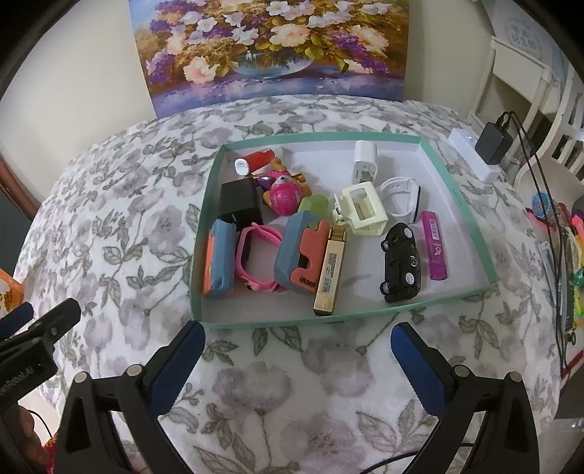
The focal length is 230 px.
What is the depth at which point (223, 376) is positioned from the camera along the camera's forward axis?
0.559 ft

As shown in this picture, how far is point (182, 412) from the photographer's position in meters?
0.152

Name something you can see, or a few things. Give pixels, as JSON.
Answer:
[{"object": "tray", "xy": [365, 312]}]

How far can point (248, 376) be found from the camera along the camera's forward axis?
0.170 metres

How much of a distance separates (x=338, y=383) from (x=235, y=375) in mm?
89

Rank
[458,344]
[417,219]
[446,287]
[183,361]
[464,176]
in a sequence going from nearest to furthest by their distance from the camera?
[183,361], [458,344], [446,287], [417,219], [464,176]

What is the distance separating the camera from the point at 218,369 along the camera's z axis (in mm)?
173

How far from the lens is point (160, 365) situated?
0.064 m

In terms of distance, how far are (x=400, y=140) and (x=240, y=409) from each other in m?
0.379

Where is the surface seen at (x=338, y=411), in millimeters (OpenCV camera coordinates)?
(35, 128, 153)

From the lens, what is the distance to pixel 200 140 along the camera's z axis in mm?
320

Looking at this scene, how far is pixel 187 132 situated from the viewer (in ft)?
1.151

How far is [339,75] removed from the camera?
1.141 ft

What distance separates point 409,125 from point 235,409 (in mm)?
489

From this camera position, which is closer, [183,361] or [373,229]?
[183,361]

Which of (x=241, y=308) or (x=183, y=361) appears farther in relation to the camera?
(x=241, y=308)

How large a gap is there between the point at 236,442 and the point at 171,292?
16.2 centimetres

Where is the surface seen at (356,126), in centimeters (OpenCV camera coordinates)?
(10.0, -21.9, 32.0)
